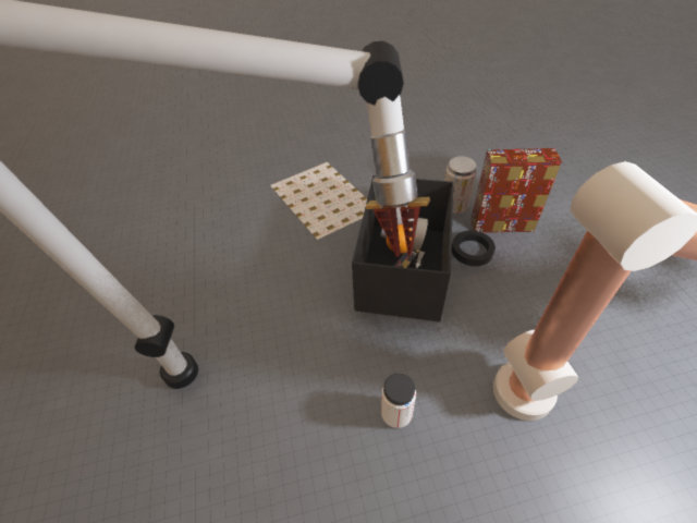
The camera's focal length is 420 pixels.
What's the range from the camera to the spot at x=162, y=27? Reply in plain English. The depth is 43.3 centimetres.
What's the range from the camera to the box at x=514, y=189? Reply in plain English. The depth is 103.4 centimetres.
What's the range from the camera to the spot at x=569, y=316? Reply in plain English. The depth is 59.7 centimetres.
What's the range from the camera to the jar at x=462, y=180? Reply in plain English. The depth is 110.8 centimetres.
What's the range from the camera to the spot at x=256, y=195? Reply in plain English. The depth is 129.7 centimetres.
